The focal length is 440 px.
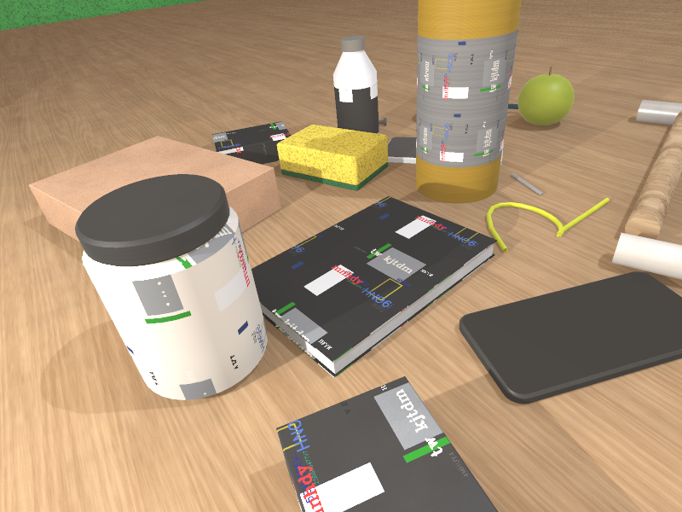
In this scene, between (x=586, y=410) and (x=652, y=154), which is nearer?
(x=586, y=410)

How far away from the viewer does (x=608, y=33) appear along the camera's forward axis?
105.7cm

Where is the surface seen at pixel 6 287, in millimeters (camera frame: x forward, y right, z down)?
(404, -306, 28)

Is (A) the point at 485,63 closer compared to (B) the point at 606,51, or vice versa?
(A) the point at 485,63

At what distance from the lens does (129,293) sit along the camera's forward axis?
22.6cm

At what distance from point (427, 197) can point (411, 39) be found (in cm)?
91.2

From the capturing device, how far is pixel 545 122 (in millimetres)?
593

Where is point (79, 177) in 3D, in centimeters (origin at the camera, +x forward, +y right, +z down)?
(47.6, -28.2, -8.5)

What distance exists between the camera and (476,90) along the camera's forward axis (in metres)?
0.39

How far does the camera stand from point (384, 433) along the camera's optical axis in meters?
0.21

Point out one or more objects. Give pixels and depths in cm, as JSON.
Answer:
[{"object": "book", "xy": [365, 279], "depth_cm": 34.2}, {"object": "phone", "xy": [576, 335], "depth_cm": 28.7}, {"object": "bottle", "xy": [355, 88], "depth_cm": 55.0}]

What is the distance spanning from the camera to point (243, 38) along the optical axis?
1477 mm

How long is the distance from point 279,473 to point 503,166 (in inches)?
16.59

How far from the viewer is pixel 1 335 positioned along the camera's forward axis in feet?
1.15

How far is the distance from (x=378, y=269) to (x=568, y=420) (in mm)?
164

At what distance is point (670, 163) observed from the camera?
434mm

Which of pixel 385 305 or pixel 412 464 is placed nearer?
pixel 412 464

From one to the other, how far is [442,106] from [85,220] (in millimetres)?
311
